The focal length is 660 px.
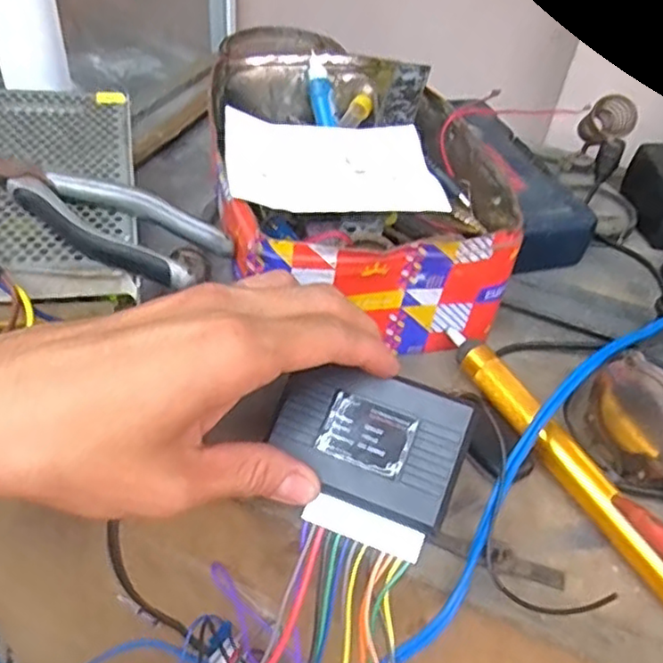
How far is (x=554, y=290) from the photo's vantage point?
1.464 ft

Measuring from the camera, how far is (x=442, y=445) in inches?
11.20

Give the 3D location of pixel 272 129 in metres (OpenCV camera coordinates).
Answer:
(-0.036, -0.123, 0.404)

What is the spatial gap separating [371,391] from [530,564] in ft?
0.343

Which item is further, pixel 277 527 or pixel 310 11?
pixel 310 11

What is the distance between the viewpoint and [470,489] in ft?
1.063

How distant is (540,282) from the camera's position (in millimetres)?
451

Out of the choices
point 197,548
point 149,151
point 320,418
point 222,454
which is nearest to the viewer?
point 222,454

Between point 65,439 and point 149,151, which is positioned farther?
point 149,151

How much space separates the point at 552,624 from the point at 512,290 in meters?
0.221

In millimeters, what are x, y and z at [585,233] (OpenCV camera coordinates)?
(171, -66, 447)

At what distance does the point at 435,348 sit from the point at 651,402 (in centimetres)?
12.2

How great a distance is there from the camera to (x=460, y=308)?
373 millimetres

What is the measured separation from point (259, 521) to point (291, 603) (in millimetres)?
39

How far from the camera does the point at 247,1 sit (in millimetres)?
713

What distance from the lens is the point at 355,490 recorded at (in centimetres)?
28.4

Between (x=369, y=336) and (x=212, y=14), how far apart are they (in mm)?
590

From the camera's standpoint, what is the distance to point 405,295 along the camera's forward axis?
35.8 centimetres

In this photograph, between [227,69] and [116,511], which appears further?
[227,69]

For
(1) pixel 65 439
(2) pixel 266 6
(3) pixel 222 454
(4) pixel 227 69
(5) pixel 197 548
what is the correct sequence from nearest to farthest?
1. (1) pixel 65 439
2. (3) pixel 222 454
3. (5) pixel 197 548
4. (4) pixel 227 69
5. (2) pixel 266 6

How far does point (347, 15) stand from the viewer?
2.347 ft

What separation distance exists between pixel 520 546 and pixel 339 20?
0.610 meters

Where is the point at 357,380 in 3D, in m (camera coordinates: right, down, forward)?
(0.012, 0.022, 0.299)
